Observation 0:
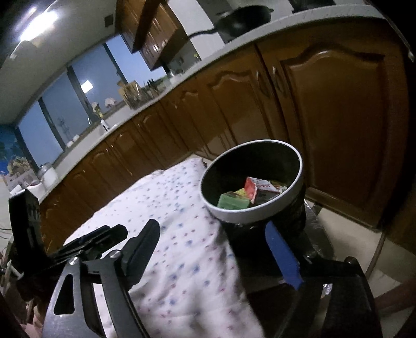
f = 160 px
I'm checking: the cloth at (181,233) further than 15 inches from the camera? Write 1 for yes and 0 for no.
0
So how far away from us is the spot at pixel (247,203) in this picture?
10.0 inches.
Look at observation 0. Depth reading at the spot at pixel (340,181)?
18.0 inches.
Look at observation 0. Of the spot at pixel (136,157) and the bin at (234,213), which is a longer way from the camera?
The spot at pixel (136,157).
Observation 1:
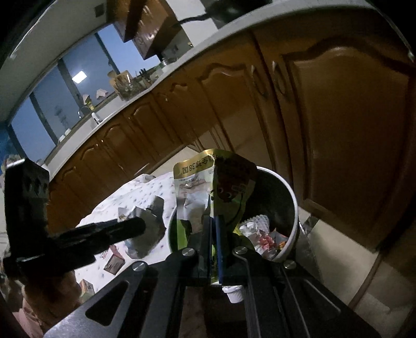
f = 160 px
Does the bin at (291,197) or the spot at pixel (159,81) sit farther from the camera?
The spot at pixel (159,81).
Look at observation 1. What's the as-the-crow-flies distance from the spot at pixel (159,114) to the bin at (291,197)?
61.9 inches.
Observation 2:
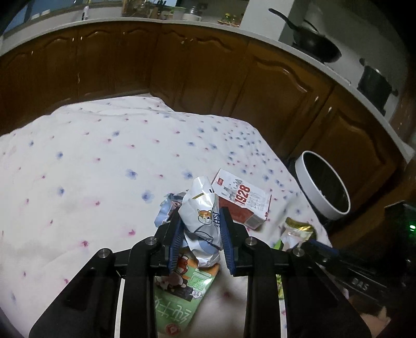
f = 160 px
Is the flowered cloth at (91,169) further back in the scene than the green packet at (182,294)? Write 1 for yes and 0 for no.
1
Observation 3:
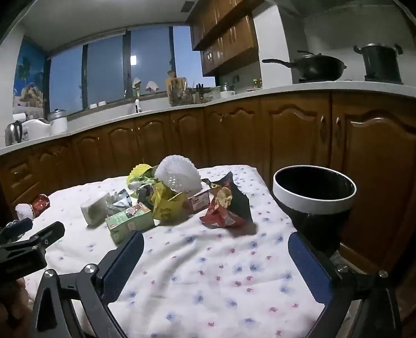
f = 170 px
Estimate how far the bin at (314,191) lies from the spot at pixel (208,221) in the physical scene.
12.8 inches.
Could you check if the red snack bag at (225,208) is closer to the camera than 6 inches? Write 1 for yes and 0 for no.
0
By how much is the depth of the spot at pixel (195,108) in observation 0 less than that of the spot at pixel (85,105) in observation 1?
14.4 inches.
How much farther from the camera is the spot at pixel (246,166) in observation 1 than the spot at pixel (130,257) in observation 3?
2.5 inches.
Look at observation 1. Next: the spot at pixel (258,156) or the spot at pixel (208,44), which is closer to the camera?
The spot at pixel (208,44).
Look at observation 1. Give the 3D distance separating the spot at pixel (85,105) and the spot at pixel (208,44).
75.8 inches.
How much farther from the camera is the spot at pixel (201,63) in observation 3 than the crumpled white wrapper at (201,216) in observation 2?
81.9 inches.
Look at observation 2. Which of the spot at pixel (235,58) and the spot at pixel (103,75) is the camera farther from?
The spot at pixel (103,75).
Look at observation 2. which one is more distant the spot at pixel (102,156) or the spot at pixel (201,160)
The spot at pixel (201,160).
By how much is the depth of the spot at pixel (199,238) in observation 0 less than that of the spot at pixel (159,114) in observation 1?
48.2 inches.
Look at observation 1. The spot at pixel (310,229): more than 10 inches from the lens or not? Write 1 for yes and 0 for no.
1
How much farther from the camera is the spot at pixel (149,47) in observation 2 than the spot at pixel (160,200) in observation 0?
25.1 inches.
